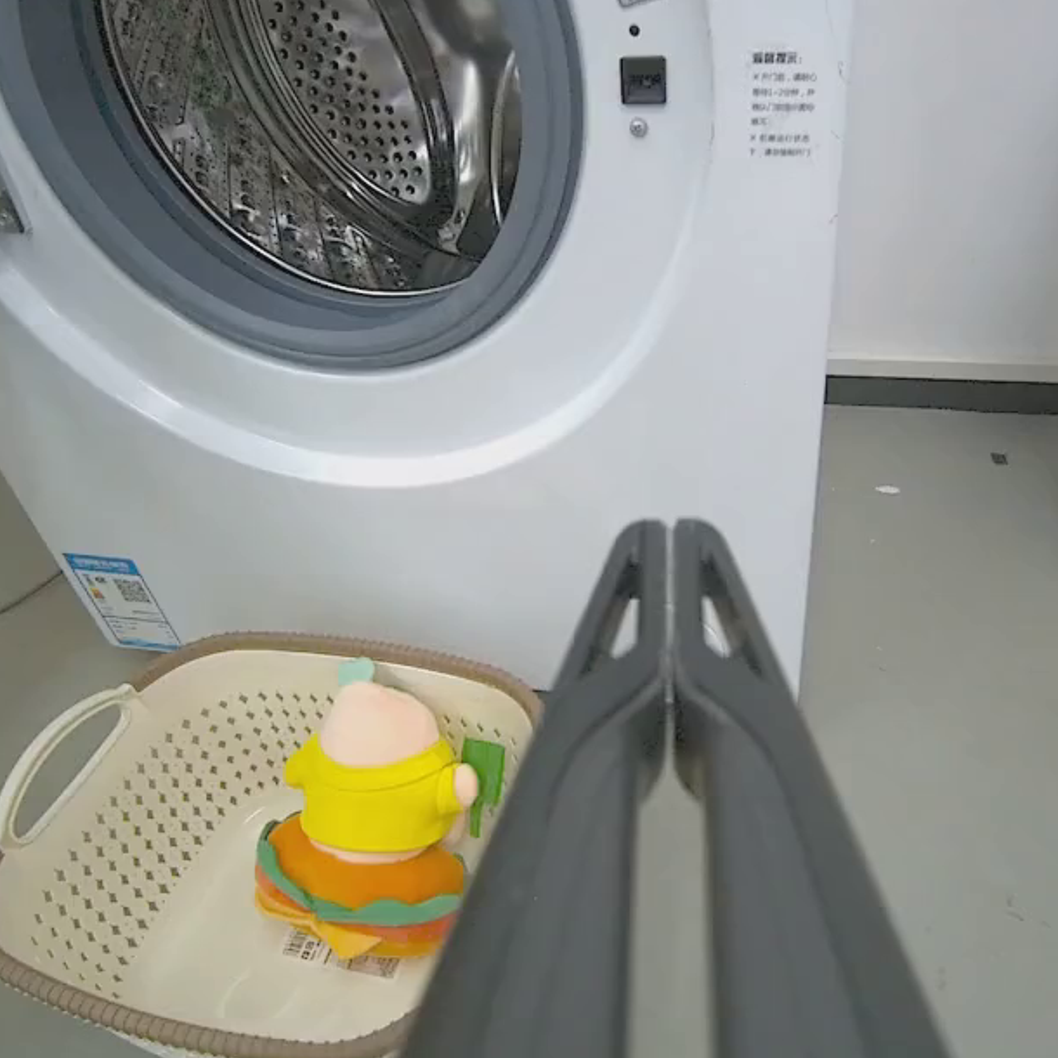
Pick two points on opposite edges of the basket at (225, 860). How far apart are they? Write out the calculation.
Real span ≈ 25.1 cm
Edges: (146, 1047), (321, 638)
Apparent span = √((321 − 146)² + (1047 − 638)²) = 445 px
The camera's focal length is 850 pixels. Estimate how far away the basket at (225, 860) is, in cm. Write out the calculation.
Depth = focal length × real span ÷ apparent span = 850 × 25.1 ÷ 445 = 47.9 cm
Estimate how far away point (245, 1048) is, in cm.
37.4
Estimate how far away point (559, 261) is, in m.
0.479
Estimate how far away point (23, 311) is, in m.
0.545
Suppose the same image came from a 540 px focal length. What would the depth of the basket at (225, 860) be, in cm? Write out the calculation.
Depth = focal length × real span ÷ apparent span = 540 × 25.1 ÷ 445 = 30.5 cm
